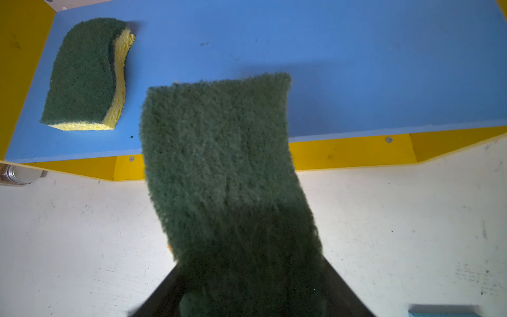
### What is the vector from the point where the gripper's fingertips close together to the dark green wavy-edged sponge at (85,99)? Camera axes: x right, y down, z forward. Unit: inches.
(-6.1, -3.9, 2.8)

